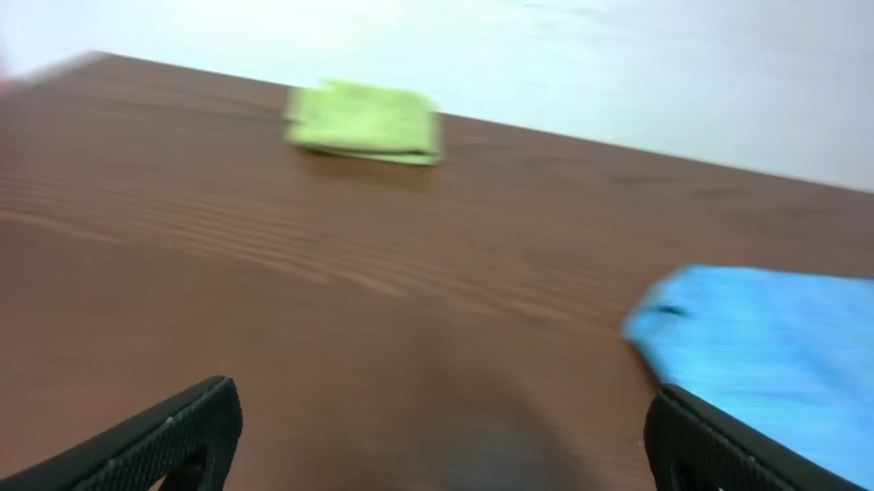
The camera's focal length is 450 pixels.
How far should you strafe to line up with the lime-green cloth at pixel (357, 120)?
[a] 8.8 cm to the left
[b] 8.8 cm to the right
[a] 8.8 cm to the left
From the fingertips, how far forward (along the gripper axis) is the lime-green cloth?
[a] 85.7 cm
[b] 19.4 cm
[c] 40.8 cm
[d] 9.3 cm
[c] 40.8 cm
